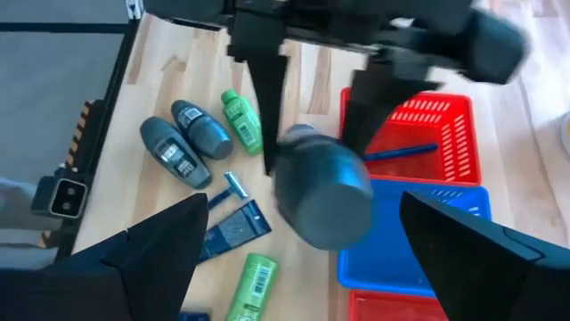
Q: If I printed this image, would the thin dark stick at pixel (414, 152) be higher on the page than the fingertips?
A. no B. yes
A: B
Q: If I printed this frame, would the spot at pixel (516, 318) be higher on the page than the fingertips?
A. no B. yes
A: A
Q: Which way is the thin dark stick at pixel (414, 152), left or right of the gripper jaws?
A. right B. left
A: A
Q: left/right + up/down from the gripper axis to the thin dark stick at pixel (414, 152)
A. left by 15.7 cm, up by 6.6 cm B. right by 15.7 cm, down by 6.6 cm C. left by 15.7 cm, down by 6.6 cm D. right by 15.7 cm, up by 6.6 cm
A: B
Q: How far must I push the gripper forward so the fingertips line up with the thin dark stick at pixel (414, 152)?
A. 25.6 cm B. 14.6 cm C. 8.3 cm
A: A
